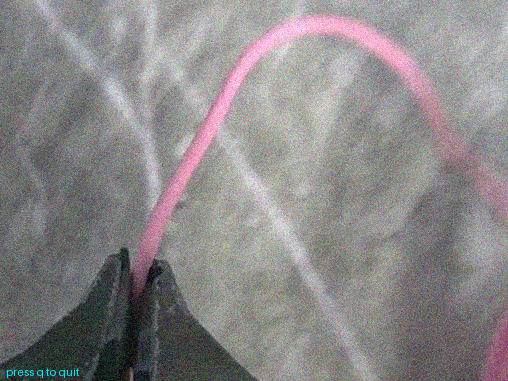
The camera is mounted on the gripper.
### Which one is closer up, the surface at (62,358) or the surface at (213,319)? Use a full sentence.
Comparing the surface at (62,358) with the surface at (213,319), the nearer to the camera is the surface at (62,358).

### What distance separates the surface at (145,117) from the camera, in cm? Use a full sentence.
The surface at (145,117) has a depth from the camera of 17.8cm.

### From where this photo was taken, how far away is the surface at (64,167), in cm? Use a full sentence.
In this image, the depth of the surface at (64,167) is roughly 16.6cm.

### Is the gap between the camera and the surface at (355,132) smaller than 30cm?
Yes.

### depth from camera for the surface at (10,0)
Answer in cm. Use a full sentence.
The surface at (10,0) appears at a camera distance of 15.5cm.

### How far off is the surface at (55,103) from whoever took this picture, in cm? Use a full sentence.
The surface at (55,103) sits 16.4cm from the camera.

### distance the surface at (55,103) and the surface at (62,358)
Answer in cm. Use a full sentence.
The distance of the surface at (55,103) from the surface at (62,358) is about 9.9cm.

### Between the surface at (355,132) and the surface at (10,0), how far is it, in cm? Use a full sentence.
Measured point to point, the surface at (10,0) and the surface at (355,132) are 12.4cm apart.

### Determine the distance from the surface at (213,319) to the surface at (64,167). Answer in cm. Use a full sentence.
Measured in 3D, the distance from the surface at (213,319) to the surface at (64,167) is 6.9cm.

